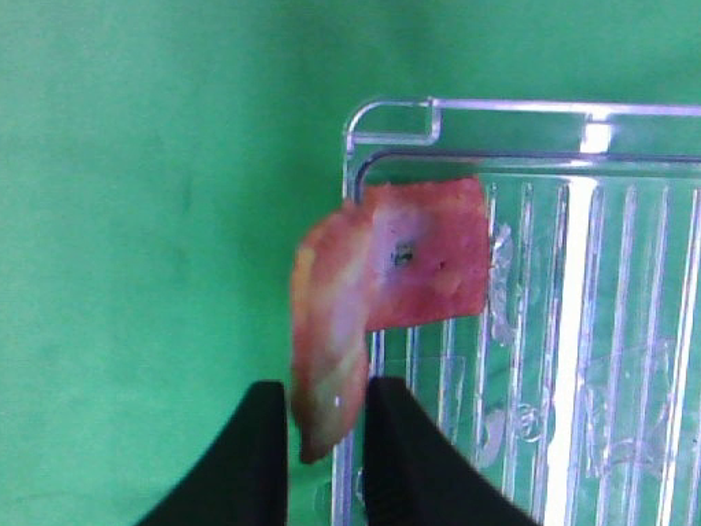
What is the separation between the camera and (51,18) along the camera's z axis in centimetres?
18.2

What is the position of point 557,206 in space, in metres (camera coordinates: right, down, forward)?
(0.063, -0.017, 0.211)

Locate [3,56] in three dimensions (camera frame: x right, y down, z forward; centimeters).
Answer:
(-9.5, -5.6, 18.3)

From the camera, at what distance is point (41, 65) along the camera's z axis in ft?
0.604

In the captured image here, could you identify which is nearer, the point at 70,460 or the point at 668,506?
the point at 70,460

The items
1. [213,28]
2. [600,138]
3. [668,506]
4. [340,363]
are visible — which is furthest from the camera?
[668,506]

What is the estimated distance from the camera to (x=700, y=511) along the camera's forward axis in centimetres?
23.4

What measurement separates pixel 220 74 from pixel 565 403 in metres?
0.148

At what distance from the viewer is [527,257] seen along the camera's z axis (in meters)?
0.213

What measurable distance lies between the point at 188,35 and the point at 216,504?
14.6 cm

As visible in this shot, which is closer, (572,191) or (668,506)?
(572,191)

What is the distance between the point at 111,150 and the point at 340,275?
0.339 feet

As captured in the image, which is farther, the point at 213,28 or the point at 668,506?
the point at 668,506

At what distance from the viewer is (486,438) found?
221 mm

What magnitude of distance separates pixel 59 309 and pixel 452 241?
0.385 ft

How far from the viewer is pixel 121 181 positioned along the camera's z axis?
0.193 m

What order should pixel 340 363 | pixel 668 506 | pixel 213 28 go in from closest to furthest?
pixel 340 363 < pixel 213 28 < pixel 668 506

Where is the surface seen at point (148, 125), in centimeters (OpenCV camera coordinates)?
(-5.8, -3.9, 19.1)

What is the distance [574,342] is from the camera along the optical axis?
8.64 inches

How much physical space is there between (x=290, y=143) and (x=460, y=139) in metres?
0.051

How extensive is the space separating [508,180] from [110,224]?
0.390 feet

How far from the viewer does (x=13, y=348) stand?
19.6 cm

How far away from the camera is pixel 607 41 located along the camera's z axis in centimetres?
20.5
